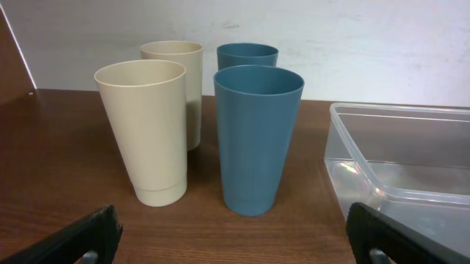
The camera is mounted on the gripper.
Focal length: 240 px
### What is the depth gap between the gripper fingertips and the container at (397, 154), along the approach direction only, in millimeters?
259 millimeters from the fingertips.

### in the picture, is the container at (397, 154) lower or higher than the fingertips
In the picture, the container at (397, 154) appears higher than the fingertips.

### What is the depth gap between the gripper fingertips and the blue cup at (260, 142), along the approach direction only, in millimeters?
131 millimeters from the fingertips.

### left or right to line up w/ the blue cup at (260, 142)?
Looks like right.

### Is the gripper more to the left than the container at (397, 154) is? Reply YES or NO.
YES.

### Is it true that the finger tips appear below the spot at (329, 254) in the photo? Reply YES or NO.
NO.

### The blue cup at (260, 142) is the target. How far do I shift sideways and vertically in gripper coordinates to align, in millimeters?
It's 24 millimeters right and 37 millimeters down in the gripper's frame.

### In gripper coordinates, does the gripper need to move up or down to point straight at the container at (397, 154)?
Go down.

